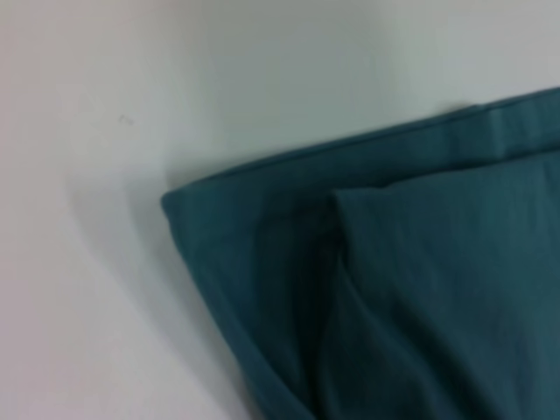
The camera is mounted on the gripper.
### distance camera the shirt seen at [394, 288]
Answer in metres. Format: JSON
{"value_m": 0.209}

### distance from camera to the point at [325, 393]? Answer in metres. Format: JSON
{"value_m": 0.198}

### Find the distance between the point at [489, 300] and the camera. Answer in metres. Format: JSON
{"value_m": 0.238}

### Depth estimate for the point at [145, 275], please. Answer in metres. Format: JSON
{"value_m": 0.181}

